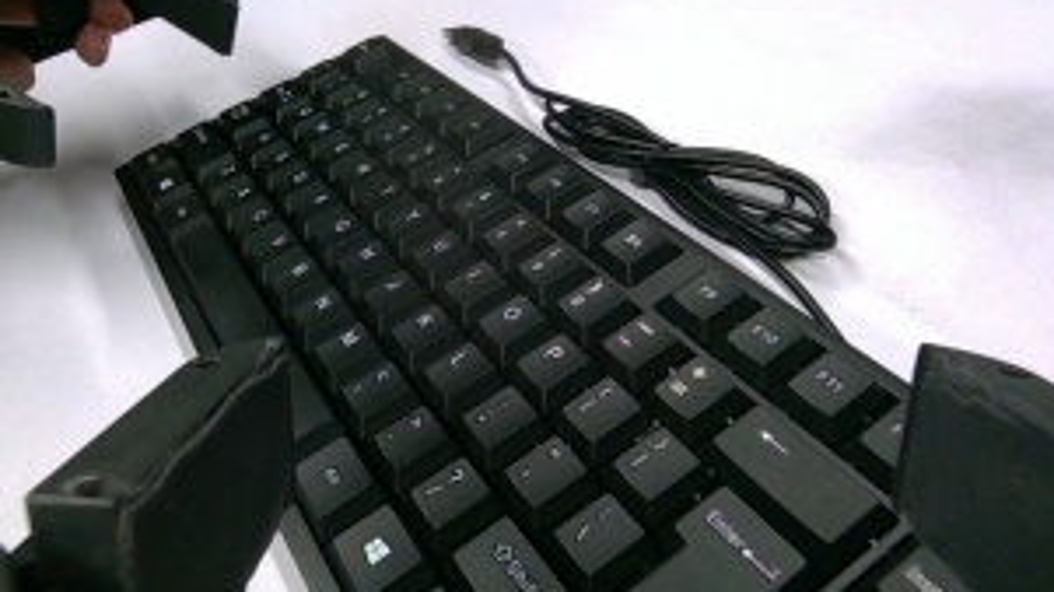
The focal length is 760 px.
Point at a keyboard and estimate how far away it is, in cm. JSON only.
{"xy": [607, 555], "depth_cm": 14.9}
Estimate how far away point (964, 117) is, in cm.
25.6
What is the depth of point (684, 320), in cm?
18.8
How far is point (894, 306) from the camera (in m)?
0.202
